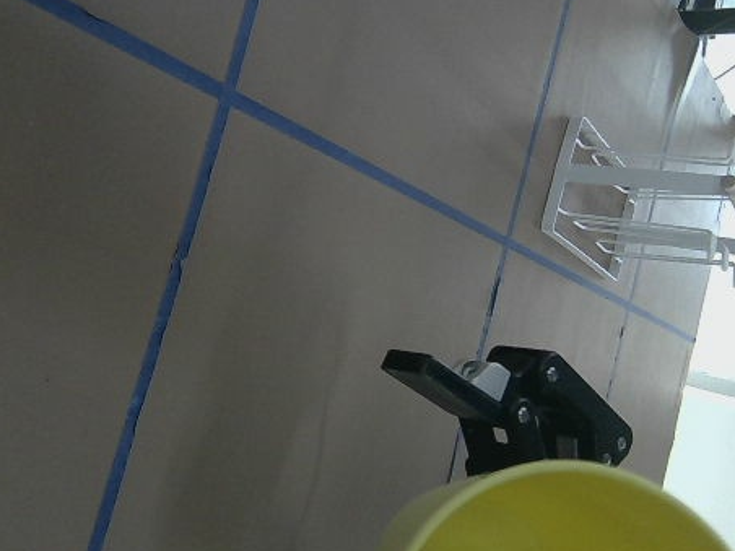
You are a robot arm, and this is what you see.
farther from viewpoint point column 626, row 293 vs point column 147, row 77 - point column 626, row 293
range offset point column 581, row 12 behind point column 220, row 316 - 13.1 inches
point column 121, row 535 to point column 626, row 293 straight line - 31.7 inches
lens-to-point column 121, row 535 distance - 17.0 inches
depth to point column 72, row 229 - 14.7 inches
